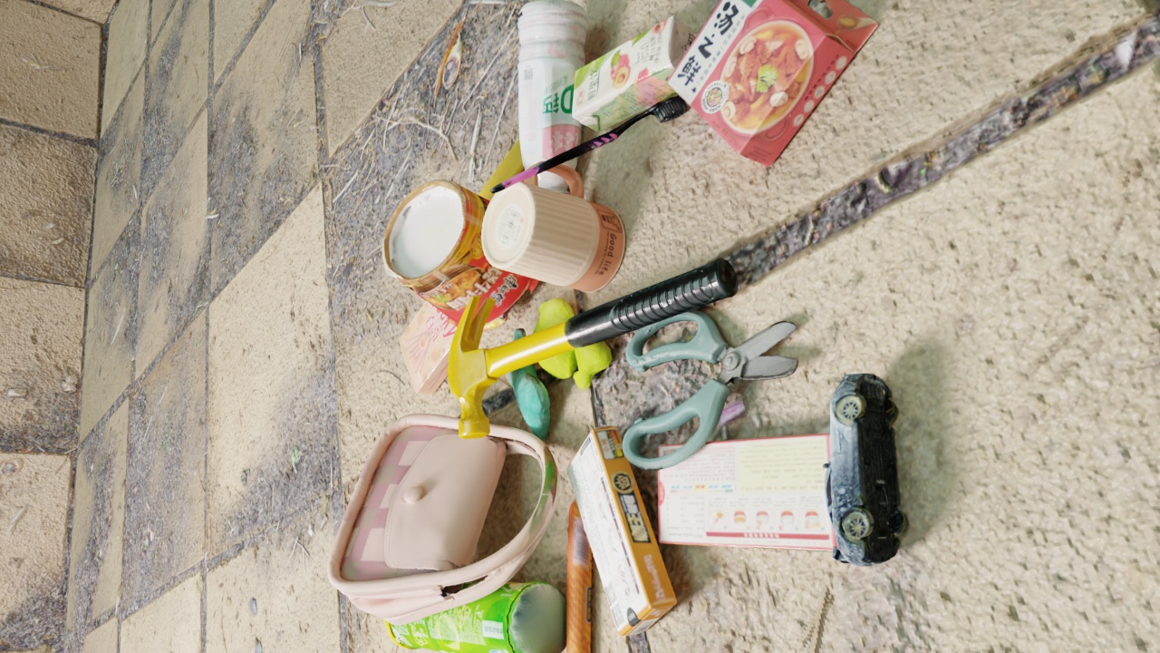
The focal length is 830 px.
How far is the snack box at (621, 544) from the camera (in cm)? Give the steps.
Edges: (587, 435), (651, 626)
True size ≈ 16.4 cm
Apparent size = sqrt((651 - 587)^2 + (626 - 435)^2) = 201 px
Distance from the camera = focal length * true size / apparent size = 830 * 16.4 / 201 = 67.7 cm
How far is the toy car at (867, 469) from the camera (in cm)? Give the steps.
Edges: (853, 373), (870, 565)
True size ≈ 12.2 cm
Apparent size = sqrt((870 - 853)^2 + (565 - 373)^2) = 193 px
Distance from the camera = focal length * true size / apparent size = 830 * 12.2 / 193 = 52.5 cm
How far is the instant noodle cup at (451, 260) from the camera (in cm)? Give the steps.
Edges: (405, 198), (503, 315)
True size ≈ 15.4 cm
Apparent size = sqrt((503 - 405)^2 + (315 - 198)^2) = 153 px
Distance from the camera = focal length * true size / apparent size = 830 * 15.4 / 153 = 83.5 cm
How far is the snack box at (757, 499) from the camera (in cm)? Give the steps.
Edges: (657, 501), (826, 492)
True size ≈ 12.2 cm
Apparent size = sqrt((826 - 657)^2 + (501 - 492)^2) = 169 px
Distance from the camera = focal length * true size / apparent size = 830 * 12.2 / 169 = 59.9 cm
